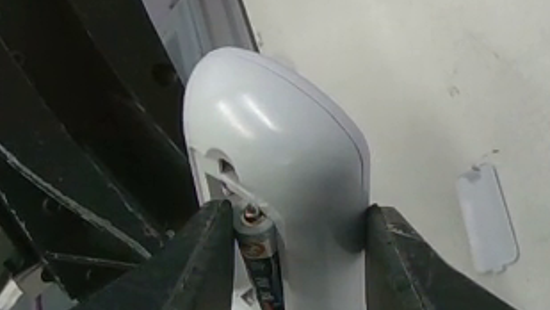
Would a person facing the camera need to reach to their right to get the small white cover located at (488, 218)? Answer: no
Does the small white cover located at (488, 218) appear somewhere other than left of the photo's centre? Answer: yes
